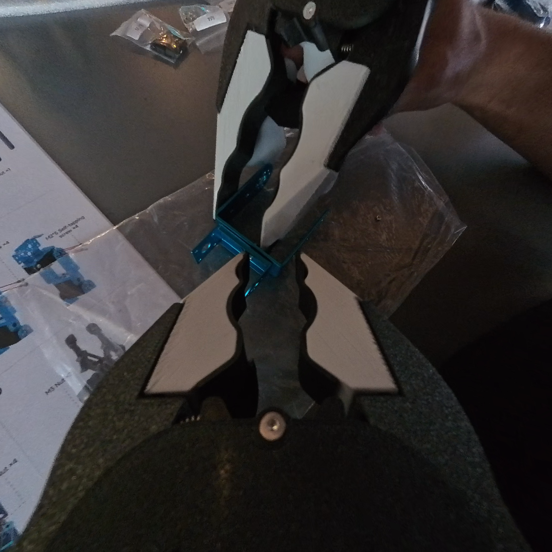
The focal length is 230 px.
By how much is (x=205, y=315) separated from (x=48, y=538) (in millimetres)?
57

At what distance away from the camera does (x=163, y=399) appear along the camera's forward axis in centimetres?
6.0

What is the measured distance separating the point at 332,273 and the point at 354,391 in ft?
0.395

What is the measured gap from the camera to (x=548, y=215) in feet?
0.755

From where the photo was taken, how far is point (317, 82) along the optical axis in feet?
0.354

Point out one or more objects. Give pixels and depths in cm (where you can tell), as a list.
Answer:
- clear plastic bag [403, 209]
- printed assembly sheet [59, 239]: 15.3 cm

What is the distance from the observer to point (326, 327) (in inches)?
3.22

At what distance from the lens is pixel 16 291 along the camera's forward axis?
0.140 meters

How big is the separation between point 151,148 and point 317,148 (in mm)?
142

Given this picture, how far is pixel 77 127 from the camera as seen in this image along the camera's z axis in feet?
0.580

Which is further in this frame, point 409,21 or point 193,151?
point 193,151

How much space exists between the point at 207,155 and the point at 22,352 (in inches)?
6.95

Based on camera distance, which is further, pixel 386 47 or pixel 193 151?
pixel 193 151

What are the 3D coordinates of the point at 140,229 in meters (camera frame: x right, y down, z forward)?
(-0.095, -0.033, 0.163)

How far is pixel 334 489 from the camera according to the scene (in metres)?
0.043

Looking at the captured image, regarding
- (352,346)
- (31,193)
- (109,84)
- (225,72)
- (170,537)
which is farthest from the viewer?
(109,84)

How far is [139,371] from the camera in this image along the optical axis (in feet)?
0.220

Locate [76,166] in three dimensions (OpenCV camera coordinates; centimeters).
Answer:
(-14.5, -7.9, 16.8)
